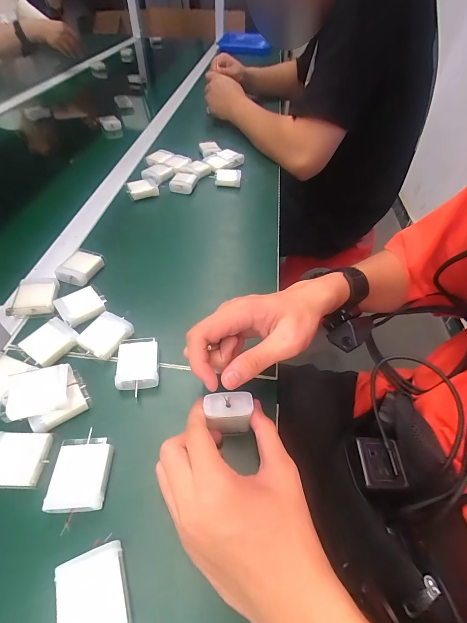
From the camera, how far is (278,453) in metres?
0.227

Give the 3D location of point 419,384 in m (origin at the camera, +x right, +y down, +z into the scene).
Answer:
(0.270, 0.105, 0.432)

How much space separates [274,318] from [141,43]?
1948 millimetres

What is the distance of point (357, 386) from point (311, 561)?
1.054 feet

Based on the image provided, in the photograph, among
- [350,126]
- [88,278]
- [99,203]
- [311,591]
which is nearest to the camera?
[311,591]

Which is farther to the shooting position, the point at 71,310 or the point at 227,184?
the point at 227,184

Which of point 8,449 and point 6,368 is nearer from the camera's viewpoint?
point 8,449

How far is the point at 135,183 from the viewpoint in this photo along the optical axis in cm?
53.2

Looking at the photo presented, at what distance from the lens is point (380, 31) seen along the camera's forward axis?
507 millimetres

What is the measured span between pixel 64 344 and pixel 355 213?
0.816 m

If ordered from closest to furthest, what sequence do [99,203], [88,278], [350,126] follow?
[88,278] < [99,203] < [350,126]

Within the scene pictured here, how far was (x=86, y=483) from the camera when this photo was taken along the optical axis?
0.233 metres

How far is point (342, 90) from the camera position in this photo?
1.821 ft

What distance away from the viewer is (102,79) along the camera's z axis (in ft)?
3.937

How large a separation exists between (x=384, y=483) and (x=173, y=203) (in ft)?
1.723

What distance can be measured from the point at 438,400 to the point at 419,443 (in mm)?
73

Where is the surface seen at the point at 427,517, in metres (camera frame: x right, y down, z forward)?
(0.194, 0.207, 0.298)

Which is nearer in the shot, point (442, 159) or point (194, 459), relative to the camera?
point (194, 459)

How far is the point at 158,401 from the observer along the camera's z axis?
0.304 metres

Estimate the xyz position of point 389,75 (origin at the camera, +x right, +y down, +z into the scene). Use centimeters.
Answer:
(30.1, -45.7, 57.6)

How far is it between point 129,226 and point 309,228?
53.1 centimetres

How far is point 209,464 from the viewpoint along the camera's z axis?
201mm

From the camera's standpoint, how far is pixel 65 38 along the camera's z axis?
3.656ft
